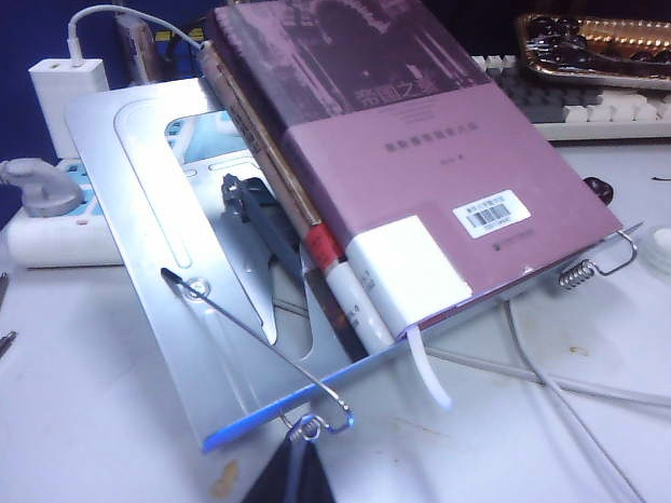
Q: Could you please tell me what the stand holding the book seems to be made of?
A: Silvery sheet metal
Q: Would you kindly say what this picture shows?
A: A thick pinkish-purple book with a barcode label rests on a tilted metal stand on a cluttered white desk.
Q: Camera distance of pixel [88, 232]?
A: 322 mm
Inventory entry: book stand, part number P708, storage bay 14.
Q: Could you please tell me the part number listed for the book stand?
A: The part number listed for the book stand is P708.
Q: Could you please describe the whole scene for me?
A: A metal book stand with wire clips sits on a white desk, holding a thick book with a dusky pink and purple cover. Behind it are a keyboard, a white charger plugged into a power strip, and an ornate gold-and-dark tray. Pale cables run across the desk on the right.
